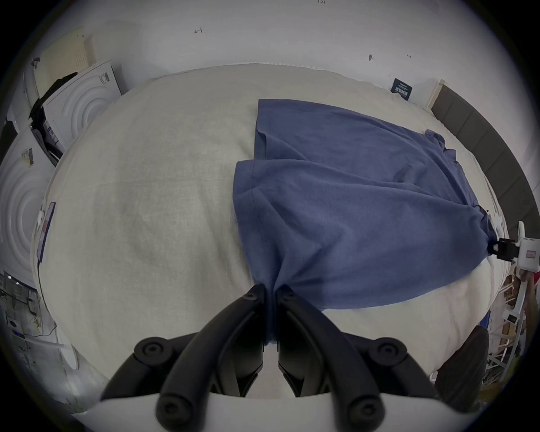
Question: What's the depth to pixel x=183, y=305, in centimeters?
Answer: 11.4

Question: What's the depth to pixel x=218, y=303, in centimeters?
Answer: 11.8

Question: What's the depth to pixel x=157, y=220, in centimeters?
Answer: 14.6

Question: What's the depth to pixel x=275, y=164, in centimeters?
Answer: 18.9

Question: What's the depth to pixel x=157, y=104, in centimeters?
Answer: 28.9

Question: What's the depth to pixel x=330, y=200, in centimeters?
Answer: 17.6

